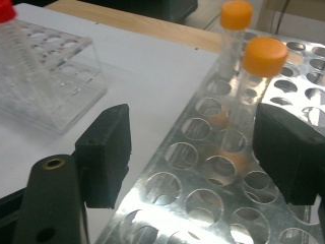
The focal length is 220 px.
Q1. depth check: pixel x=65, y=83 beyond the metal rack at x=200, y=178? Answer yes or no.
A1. yes

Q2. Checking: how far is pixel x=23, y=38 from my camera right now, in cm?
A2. approx. 18.2 cm

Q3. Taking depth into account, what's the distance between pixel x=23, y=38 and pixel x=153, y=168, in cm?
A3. approx. 15.0 cm

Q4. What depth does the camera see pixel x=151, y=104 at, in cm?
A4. approx. 27.0 cm

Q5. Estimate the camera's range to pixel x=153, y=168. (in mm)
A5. approx. 129 mm

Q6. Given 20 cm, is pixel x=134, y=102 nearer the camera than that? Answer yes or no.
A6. no

